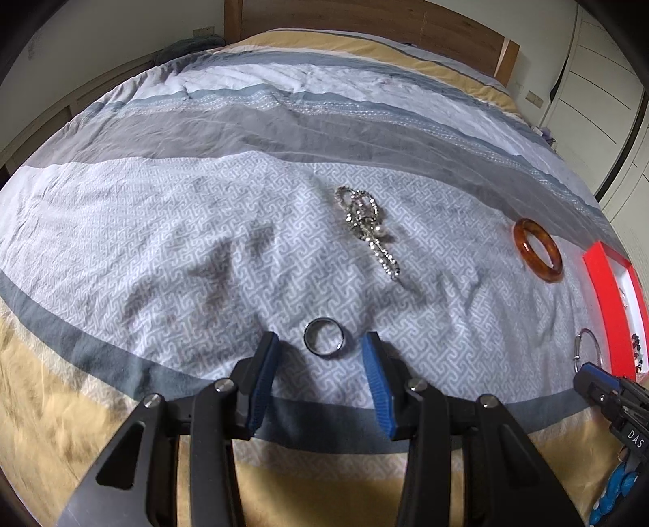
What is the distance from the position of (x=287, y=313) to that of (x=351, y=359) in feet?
0.13

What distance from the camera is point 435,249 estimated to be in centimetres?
15.9

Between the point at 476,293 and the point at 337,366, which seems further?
the point at 476,293

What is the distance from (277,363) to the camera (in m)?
0.11

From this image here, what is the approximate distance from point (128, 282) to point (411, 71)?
111.9 centimetres

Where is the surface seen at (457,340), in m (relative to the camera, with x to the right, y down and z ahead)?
(0.077, 0.038, 0.123)

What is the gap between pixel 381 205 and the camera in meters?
0.18

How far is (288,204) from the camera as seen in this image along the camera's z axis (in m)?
0.16

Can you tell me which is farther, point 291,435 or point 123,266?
point 123,266

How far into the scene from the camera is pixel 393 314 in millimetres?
128

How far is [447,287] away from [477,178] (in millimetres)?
162

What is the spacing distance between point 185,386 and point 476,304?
0.17m

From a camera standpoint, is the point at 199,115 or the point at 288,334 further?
the point at 199,115

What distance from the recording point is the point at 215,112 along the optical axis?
26.5cm

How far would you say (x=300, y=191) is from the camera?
16.8 cm

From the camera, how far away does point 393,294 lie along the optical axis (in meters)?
0.14

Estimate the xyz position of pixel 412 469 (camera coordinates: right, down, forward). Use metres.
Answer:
(0.024, 0.051, 0.046)
